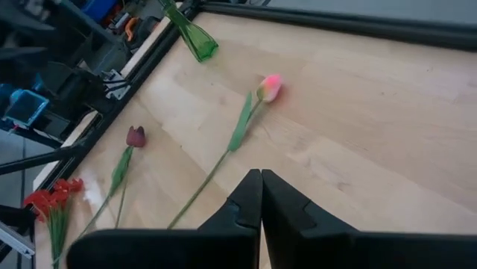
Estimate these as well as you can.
Operator: Is the dark tulip at (136,135) nearer to the camera than the pink tulip at (270,85), or the other way round? Answer in a sentence.
Robot: That's the pink tulip.
Operator: how wide the pink tulip at (270,85) is? No need to be exact. Tell me briefly.
Robot: 30 mm, roughly.
Operator: What does the pink tulip at (270,85) measure lengthwise? No need to be exact. Tell me briefly.
Robot: 44 mm end to end.
Operator: What's the straight distance from the dark tulip at (136,135) over to the thin green stem at (179,215)? No need to be exact. Answer in a sentence.
Robot: I get 219 mm.
